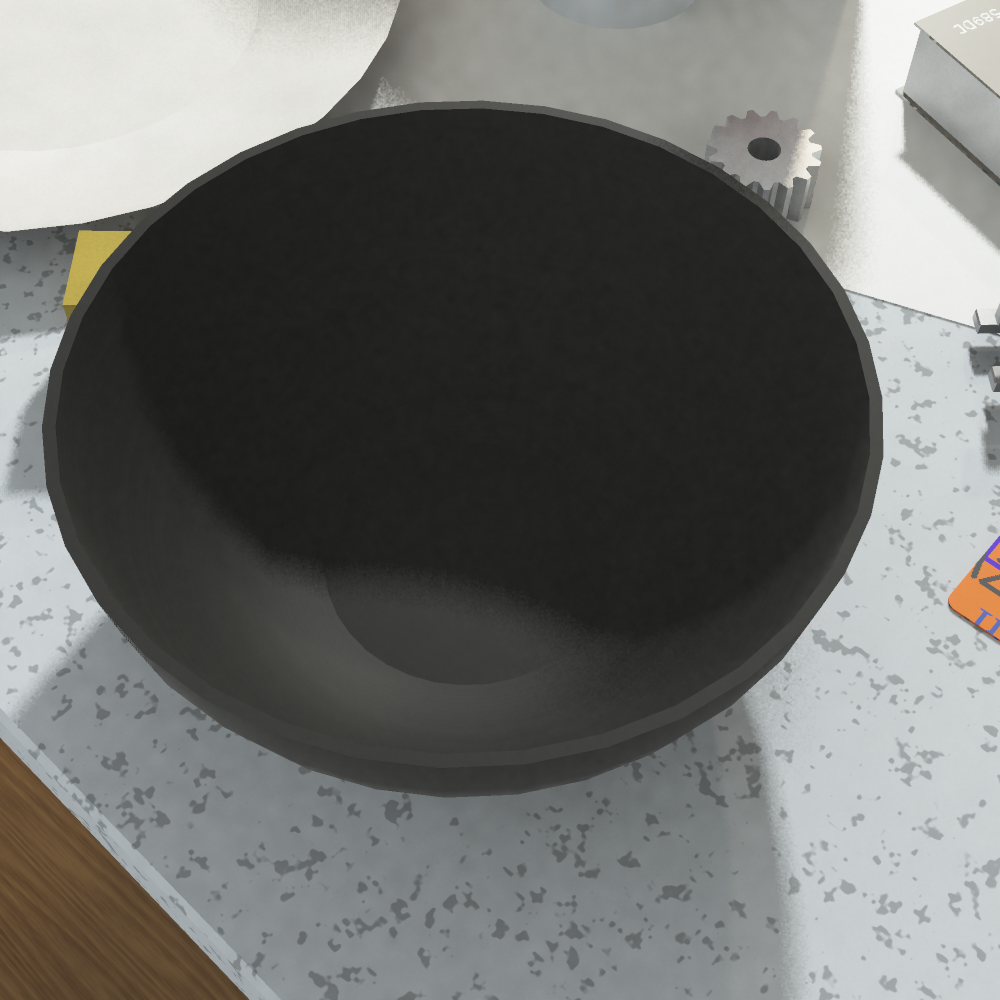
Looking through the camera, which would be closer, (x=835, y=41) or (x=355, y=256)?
(x=355, y=256)

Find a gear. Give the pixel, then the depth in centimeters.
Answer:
(768, 159), 49.2 centimeters

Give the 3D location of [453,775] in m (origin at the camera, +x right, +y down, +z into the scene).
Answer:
(-0.009, 0.054, 0.304)

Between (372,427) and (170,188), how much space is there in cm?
10.4

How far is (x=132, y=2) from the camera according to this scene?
0.542m

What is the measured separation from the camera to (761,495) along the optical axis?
15.50 inches

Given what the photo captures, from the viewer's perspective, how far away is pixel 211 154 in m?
0.483

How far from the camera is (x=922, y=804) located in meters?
0.379

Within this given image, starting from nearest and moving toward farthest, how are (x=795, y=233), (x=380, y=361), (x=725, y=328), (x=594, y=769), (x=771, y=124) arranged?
(x=594, y=769)
(x=795, y=233)
(x=725, y=328)
(x=380, y=361)
(x=771, y=124)

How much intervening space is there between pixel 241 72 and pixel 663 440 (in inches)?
8.17

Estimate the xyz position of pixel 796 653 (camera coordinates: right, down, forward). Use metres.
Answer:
(0.077, 0.040, 0.403)

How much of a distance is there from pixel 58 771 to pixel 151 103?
23.8cm

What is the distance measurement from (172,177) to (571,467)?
157mm

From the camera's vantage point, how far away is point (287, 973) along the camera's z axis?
0.355 m

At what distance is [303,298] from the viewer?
1.390 ft

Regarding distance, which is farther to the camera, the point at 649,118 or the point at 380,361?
the point at 649,118

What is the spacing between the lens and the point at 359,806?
0.378m

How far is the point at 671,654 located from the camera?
1.258 feet
